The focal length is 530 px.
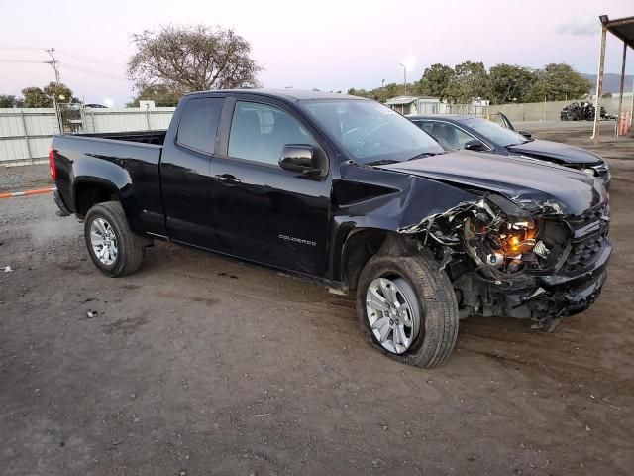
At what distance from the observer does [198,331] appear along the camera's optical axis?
439cm

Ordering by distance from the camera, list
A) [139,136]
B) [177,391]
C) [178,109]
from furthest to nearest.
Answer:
[139,136] > [178,109] > [177,391]

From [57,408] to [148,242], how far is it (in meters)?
2.52

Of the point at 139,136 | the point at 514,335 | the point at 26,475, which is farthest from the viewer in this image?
the point at 139,136

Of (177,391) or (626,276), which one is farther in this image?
(626,276)

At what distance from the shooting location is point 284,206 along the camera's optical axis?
4.14 meters

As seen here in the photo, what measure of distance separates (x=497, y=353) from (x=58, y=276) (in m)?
4.65

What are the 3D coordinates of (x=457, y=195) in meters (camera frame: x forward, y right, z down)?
(3.31, 0.88, -0.26)

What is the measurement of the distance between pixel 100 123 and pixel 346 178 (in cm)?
2030

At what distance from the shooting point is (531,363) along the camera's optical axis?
12.4 ft

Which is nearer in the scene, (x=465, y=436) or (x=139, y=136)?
(x=465, y=436)

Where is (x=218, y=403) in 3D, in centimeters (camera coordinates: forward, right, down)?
(334, -62, 104)

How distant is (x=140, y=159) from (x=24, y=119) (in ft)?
54.5

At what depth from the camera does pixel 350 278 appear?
4090 millimetres

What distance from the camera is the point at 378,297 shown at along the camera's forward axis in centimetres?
383

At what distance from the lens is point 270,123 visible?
4.38 metres

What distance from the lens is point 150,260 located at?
6406 millimetres

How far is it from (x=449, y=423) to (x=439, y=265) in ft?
3.27

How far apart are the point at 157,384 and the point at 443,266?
2.06 m

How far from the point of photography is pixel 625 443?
288 cm

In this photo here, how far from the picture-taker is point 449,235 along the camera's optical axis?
339 cm

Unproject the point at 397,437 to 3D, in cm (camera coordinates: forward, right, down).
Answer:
(298, 45, 112)

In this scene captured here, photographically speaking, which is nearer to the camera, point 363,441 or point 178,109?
point 363,441
